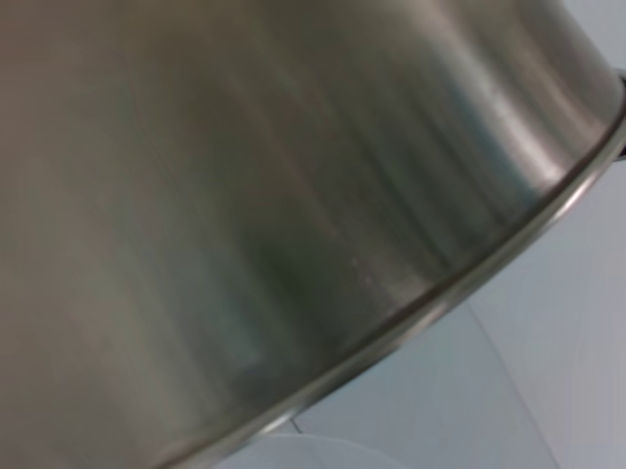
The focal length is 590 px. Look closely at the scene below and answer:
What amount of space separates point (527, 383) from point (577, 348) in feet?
0.221

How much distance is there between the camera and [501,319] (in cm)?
66.2

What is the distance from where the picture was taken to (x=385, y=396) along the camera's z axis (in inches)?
24.94

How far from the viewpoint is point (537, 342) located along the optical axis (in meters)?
0.665

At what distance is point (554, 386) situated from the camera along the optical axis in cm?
66.9

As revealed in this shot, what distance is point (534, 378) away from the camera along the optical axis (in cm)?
67.0

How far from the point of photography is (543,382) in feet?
2.196

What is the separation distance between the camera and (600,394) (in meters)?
0.667

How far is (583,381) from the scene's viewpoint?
26.35 inches

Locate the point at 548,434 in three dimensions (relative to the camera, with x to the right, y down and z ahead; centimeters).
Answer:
(25.6, 22.3, 67.0)

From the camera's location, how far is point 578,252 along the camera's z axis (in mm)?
657

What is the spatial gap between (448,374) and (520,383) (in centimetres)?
8.5

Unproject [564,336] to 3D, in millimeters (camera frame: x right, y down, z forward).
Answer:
(274, 113, 667)

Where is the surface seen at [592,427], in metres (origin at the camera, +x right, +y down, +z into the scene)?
(0.307, 0.216, 0.673)
